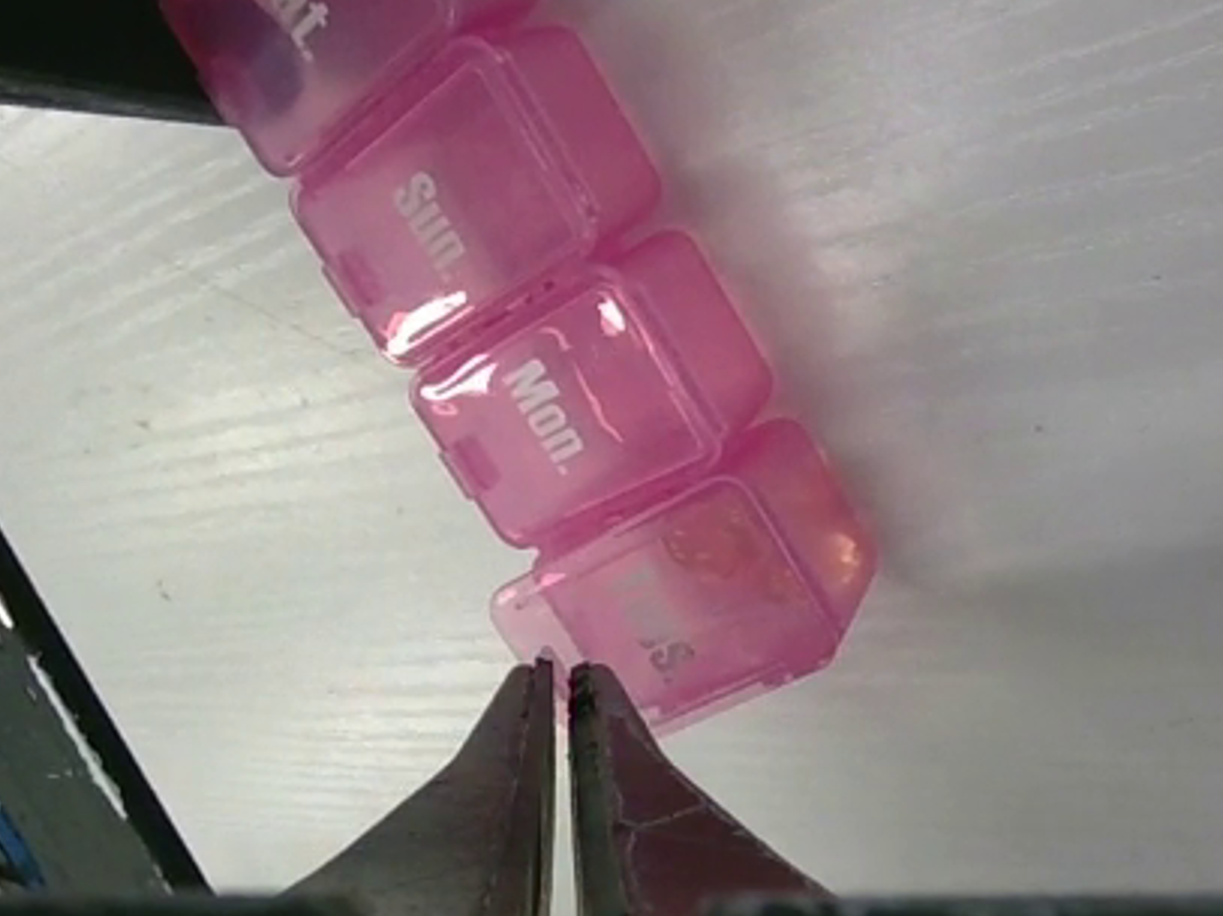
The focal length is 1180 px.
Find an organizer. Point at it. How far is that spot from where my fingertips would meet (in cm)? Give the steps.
Where the fingertips would meet: pixel (562, 686), depth ~ 14.9 cm
Organizer: pixel (473, 196), depth ~ 13.6 cm
Ahead = object depth - fingertip depth = 13.6 - 14.9 = -1.3 cm
Right of the fingertips ~ -1.0 cm
Down from the fingertips ~ -5.8 cm
Straight-line distance = sqrt(ahead**2 + right**2 + down**2) = sqrt((-1.3)**2 + (-1.0)**2 + (-5.8)**2) = 6.0 cm
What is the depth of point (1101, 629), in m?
0.150
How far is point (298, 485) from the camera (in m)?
0.208
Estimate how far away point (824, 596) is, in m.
0.144
